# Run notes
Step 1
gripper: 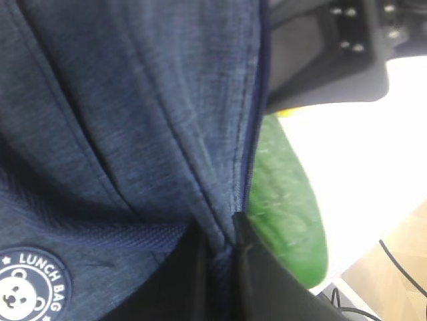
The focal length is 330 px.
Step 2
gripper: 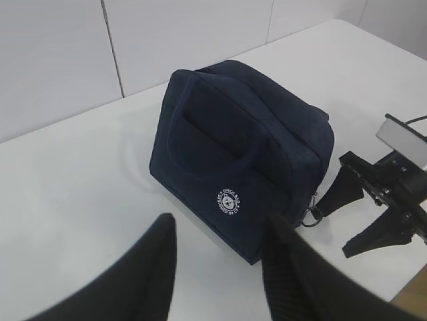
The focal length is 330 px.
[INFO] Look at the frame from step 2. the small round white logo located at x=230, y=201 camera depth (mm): 414
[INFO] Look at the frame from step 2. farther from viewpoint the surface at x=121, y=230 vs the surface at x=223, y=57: surface at x=223, y=57
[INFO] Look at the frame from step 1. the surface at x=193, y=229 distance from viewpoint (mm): 102
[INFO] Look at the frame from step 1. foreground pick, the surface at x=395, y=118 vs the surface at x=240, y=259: surface at x=240, y=259
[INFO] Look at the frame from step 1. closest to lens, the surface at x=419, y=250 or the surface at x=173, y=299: surface at x=173, y=299
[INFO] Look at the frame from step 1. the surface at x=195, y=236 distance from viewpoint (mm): 97
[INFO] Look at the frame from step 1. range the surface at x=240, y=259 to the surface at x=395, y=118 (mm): 329
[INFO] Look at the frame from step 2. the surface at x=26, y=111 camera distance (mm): 580
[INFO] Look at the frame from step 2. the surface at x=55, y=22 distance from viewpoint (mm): 515
